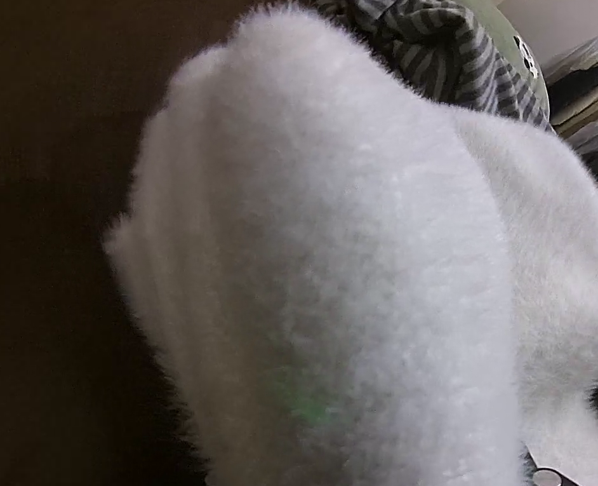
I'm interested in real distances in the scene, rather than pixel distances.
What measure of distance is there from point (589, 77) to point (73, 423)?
1707 mm

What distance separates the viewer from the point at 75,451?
8.8 cm

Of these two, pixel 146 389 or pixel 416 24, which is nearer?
pixel 146 389

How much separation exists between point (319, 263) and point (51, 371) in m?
0.095

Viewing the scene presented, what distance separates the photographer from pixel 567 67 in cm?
118.7

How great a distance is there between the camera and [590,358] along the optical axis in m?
0.115

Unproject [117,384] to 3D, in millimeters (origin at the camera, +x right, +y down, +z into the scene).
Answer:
(-59, 40, 107)

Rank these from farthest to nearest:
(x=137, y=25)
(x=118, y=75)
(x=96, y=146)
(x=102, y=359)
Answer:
(x=137, y=25)
(x=118, y=75)
(x=96, y=146)
(x=102, y=359)

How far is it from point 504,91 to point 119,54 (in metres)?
0.412

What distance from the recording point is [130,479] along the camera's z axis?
0.092m

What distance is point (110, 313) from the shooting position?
0.118 meters

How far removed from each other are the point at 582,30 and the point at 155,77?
234.6cm

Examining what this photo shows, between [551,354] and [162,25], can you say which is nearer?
[551,354]

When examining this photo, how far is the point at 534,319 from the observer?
0.117m

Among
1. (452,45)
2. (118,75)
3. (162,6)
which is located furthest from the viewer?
(452,45)

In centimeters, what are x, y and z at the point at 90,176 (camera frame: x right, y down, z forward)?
(-8.4, -2.9, 14.0)

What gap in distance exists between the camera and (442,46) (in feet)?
1.120

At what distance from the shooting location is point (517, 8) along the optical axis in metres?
1.895

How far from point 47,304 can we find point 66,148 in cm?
6.7

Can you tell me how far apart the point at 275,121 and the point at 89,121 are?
0.128m

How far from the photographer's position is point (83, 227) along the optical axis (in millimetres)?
128

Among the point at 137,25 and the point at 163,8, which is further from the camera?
the point at 163,8

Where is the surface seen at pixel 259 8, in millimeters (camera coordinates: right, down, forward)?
(-46, -211, 305)
